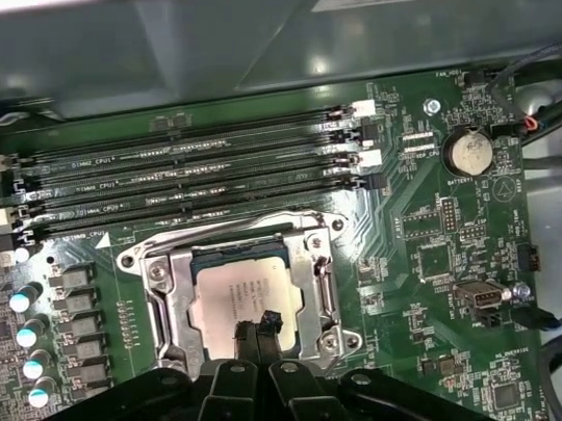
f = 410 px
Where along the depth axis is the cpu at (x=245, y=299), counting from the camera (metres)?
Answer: 0.178 m
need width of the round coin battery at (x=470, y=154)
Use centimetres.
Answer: 2.3 cm
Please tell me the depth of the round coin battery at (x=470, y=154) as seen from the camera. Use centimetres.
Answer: 18.8 cm
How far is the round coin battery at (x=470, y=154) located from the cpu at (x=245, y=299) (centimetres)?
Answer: 12.2 cm
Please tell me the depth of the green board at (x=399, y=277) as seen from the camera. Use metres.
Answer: 0.194 m
